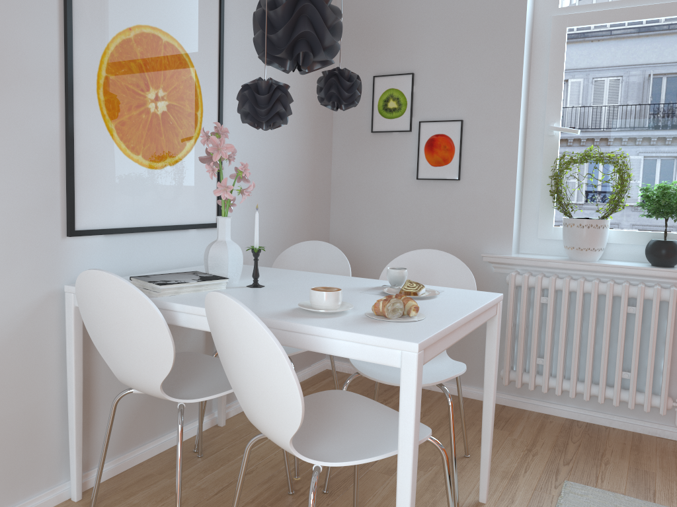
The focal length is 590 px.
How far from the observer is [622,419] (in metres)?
2.85

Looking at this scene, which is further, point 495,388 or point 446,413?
point 446,413

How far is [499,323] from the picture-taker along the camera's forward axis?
2.06 meters

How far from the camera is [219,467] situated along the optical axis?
7.70 ft

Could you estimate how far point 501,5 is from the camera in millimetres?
3008

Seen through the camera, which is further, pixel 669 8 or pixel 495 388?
pixel 669 8

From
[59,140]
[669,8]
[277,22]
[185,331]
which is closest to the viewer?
[277,22]

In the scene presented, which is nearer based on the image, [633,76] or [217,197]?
[217,197]

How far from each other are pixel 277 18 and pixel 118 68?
681mm

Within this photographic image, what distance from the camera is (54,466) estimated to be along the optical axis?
2041mm

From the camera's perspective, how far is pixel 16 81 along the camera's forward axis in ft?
5.97

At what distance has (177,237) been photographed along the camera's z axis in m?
2.48

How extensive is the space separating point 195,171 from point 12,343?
1015mm

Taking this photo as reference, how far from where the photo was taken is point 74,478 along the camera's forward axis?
2.05 m

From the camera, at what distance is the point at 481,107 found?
10.2 feet

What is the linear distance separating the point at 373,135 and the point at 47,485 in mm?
2384

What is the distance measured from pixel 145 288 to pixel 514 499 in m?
1.53

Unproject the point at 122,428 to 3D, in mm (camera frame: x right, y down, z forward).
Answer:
(-776, 710, 2293)

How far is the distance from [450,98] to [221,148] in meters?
1.58

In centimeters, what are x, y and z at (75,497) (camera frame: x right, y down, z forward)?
(-86, 88, 205)

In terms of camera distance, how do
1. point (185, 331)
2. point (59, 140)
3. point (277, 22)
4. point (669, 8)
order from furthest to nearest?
1. point (669, 8)
2. point (185, 331)
3. point (59, 140)
4. point (277, 22)

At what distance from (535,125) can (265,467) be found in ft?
7.24

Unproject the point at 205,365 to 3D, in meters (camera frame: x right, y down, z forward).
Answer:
(-0.43, 0.44, 2.17)
